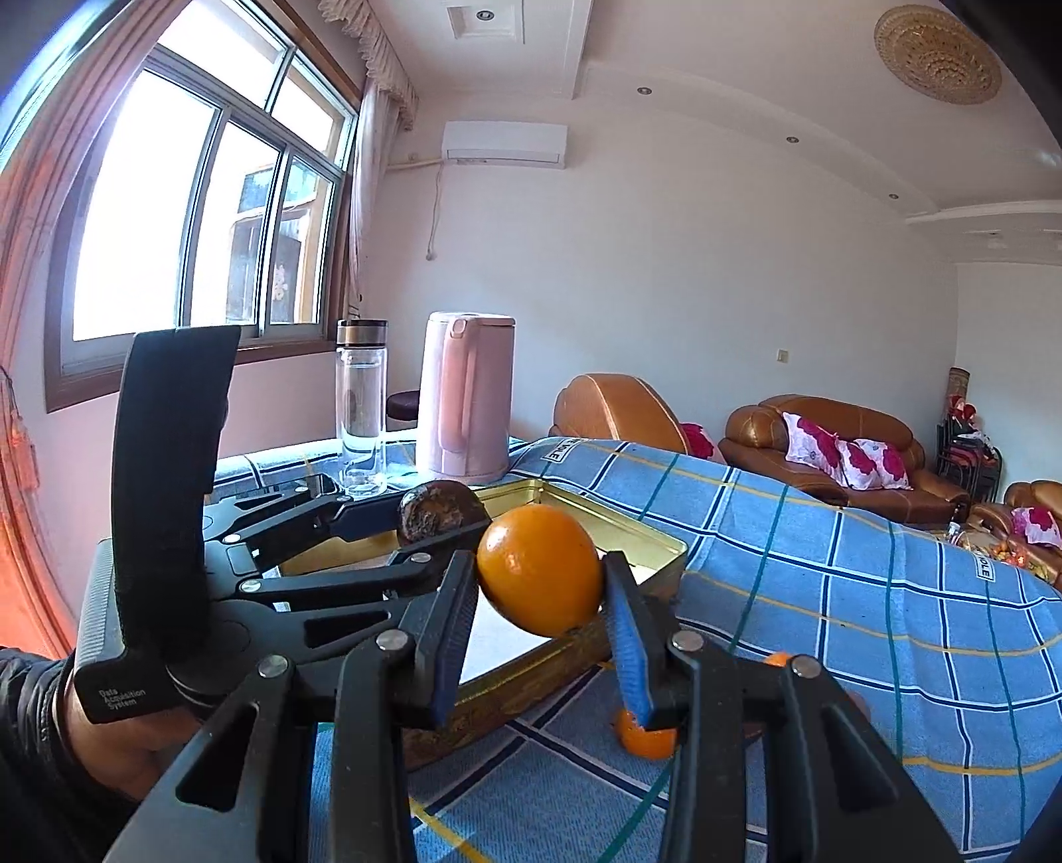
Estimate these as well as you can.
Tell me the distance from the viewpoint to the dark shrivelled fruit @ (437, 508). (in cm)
18.0

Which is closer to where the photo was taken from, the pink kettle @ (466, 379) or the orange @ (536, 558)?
orange

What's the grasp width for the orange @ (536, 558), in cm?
3.3

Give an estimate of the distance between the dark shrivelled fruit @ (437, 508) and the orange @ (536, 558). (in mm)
88

